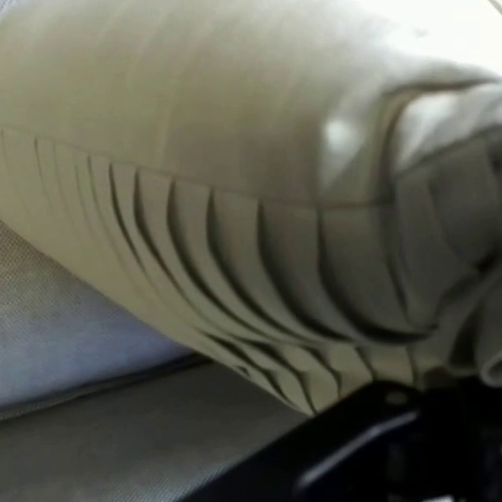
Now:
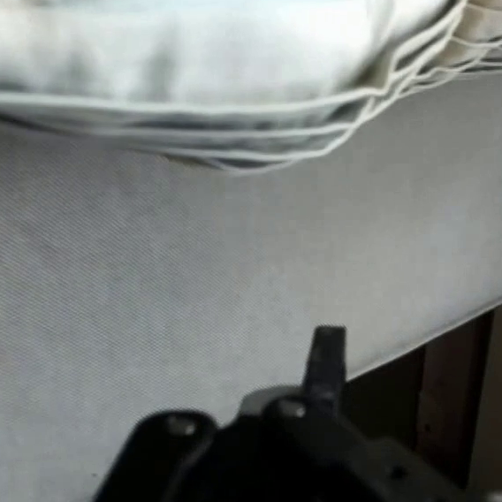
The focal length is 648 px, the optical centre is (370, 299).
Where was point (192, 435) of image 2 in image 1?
on the gripper
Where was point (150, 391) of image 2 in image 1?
out of view
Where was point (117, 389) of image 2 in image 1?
out of view
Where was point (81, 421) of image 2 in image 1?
out of view
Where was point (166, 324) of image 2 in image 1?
out of view
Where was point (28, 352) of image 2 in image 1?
out of view
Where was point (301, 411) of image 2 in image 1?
on the gripper
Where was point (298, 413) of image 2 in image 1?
on the gripper
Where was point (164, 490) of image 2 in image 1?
on the gripper
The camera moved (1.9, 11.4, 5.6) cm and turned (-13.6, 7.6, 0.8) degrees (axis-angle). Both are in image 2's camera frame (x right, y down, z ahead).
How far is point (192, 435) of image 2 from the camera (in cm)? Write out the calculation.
Match in image 1: it moves with the camera, so can't triangulate
Estimated depth ≈ 10.7 cm
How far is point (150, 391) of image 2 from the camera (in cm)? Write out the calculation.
Match in image 1: out of view, so can't triangulate
Estimated depth ≈ 33.7 cm
